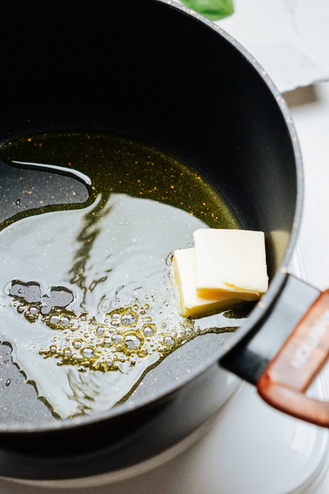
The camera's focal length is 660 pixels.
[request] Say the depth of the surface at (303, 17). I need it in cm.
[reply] roughly 43 cm
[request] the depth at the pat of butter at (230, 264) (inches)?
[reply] roughly 14 in
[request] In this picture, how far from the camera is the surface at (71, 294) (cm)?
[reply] roughly 37 cm
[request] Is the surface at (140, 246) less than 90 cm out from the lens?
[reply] yes
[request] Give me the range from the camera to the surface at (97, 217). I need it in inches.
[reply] roughly 15 in
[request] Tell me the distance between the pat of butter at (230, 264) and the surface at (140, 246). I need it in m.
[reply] roughly 0.06 m
